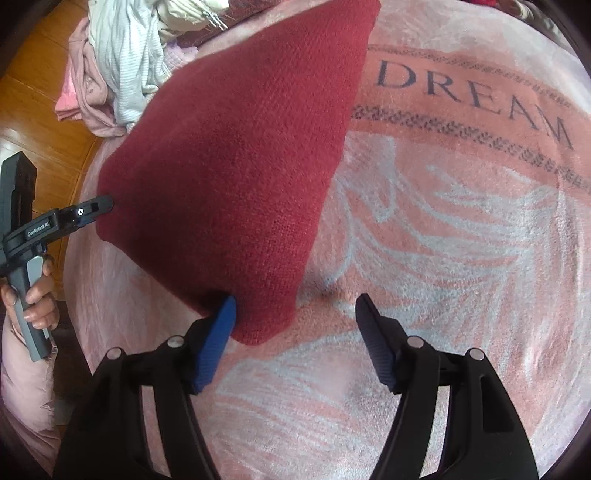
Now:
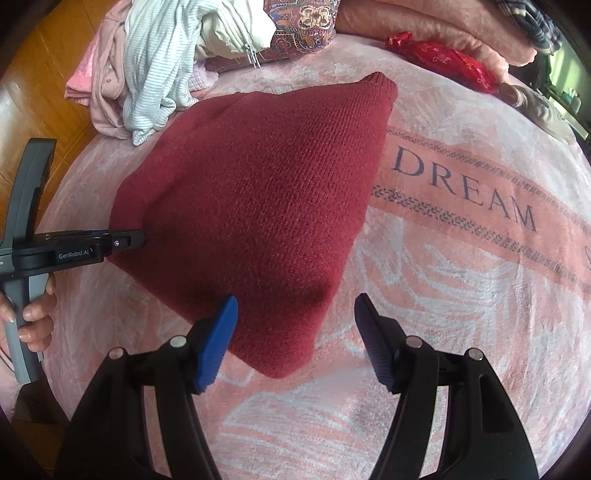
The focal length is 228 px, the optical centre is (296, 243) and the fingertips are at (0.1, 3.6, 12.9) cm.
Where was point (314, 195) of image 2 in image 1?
[266, 137]
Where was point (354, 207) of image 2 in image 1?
[323, 142]
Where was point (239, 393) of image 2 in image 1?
[227, 360]
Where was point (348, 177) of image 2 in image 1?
[314, 107]
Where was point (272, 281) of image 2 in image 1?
[228, 246]
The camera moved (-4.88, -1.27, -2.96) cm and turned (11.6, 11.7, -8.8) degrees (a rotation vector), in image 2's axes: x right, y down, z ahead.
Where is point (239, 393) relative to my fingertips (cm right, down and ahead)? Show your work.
Same point in image 1: (227, 360)
Lens distortion: noticeable, but triangulation still works here
With the camera's turn undone = (227, 360) rotated by (-11.6, -11.7, 8.8) degrees = (130, 424)
Disparity in x = 130 − 239 = -109 px
Pixels from centre = 130 − 296 = -166 px
Depth = (focal length × move right − pixels from centre × move ahead) ÷ disparity = (228 × (-4.88) − (-166) × (-2.96)) ÷ (-109) = (-1112.64 − 491.36) ÷ (-109) = -1604 ÷ (-109) = 14.7 cm
Right of the camera ≈ -4.6 cm
Down from the camera ≈ 12.0 cm
From the fingertips = (right, down, depth) − fingertips = (-4.6, 12.0, 14.7) − (0.1, 3.6, 12.9) = (-4.7, 8.4, 1.8) cm
Between the fingers? no
